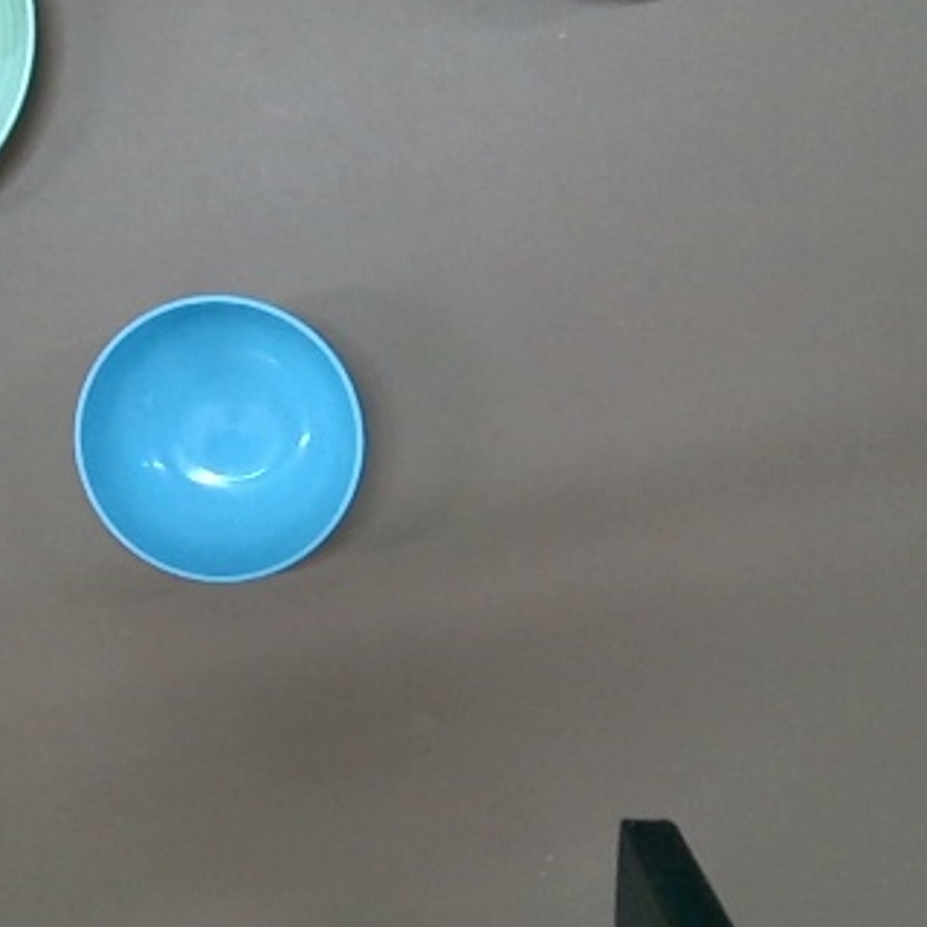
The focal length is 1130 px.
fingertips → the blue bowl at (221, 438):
0.41 m
